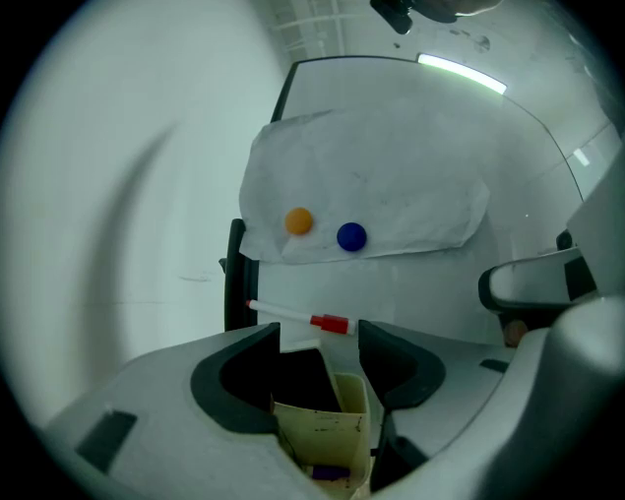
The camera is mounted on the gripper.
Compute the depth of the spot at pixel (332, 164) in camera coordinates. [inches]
6.3in.
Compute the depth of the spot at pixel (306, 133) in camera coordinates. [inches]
6.8in.
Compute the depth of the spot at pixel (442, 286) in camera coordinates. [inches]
4.8in.
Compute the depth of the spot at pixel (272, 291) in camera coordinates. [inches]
6.2in.
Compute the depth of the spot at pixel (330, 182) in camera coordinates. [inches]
6.3in.
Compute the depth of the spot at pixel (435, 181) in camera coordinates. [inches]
4.9in.
